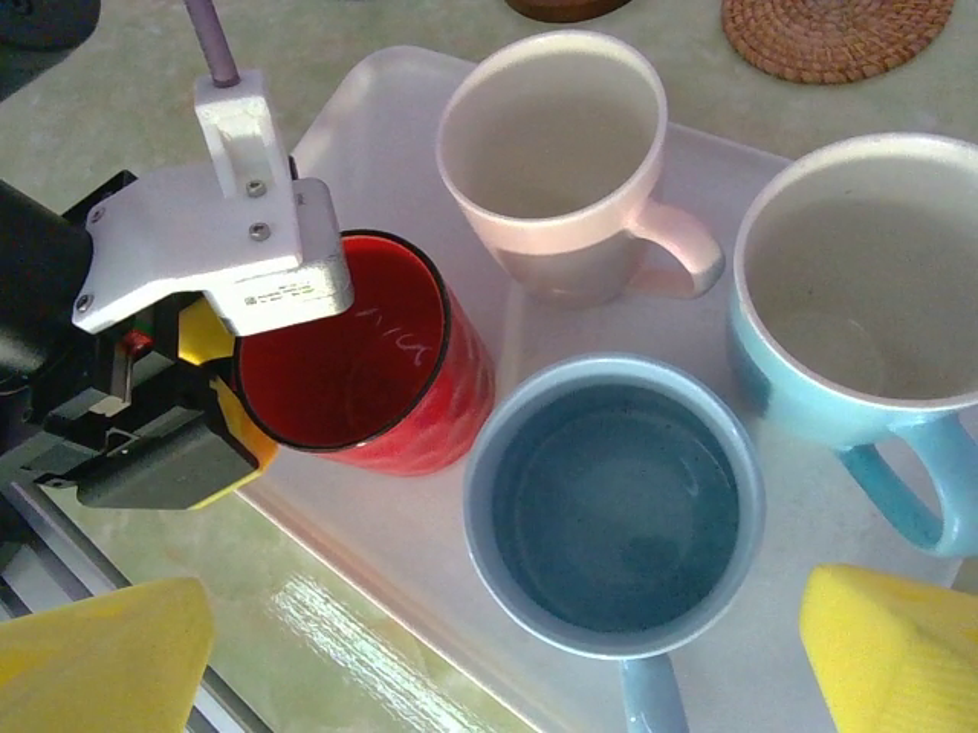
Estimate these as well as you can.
If this photo were rotated 90 degrees counterclockwise, would the light blue cup @ <864, 289> end up below or above the glossy red cup @ <344, 374>?
above
If the glossy red cup @ <344, 374> and the grey-blue cup @ <610, 512> swapped places, on which side of the glossy red cup @ <344, 374> would the grey-blue cup @ <610, 512> then be in the image, left or right?
left
Would it be false to say the light blue cup @ <864, 289> is to the right of the grey-blue cup @ <610, 512> from the camera's view?
no
